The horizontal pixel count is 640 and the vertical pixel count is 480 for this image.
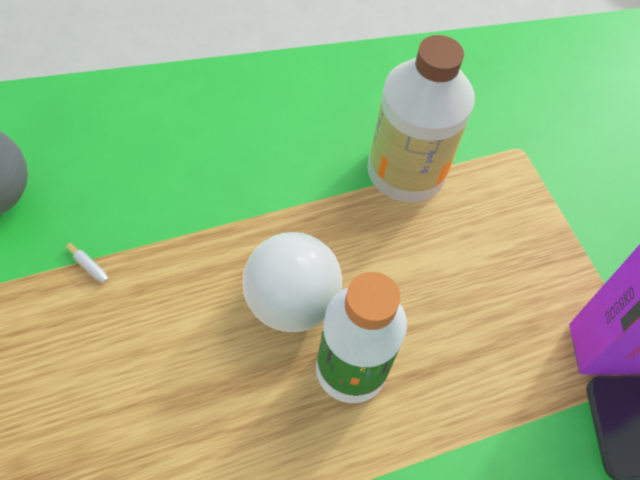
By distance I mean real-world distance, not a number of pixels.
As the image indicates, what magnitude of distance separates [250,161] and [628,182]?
307 mm

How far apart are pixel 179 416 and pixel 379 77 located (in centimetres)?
33.4

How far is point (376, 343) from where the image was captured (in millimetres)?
422

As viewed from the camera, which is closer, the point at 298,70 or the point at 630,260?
the point at 630,260

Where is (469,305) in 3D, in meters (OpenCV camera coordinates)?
(0.108, 0.047, 0.538)

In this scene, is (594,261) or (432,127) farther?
(594,261)

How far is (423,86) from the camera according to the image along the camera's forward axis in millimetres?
492

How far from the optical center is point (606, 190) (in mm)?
599

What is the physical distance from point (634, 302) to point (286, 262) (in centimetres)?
21.0

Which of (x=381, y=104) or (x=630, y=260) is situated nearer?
(x=630, y=260)

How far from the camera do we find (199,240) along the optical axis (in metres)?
0.549

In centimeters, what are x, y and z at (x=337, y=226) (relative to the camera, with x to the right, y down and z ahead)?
(1.3, -1.0, 56.4)

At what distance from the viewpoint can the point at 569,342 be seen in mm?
528

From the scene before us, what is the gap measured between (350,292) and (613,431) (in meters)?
0.216

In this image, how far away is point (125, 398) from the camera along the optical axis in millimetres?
485

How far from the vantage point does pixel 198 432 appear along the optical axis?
0.477 meters

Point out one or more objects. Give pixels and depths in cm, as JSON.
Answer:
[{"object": "plug", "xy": [88, 264], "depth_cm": 52.3}]

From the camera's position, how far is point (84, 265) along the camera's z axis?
523 mm
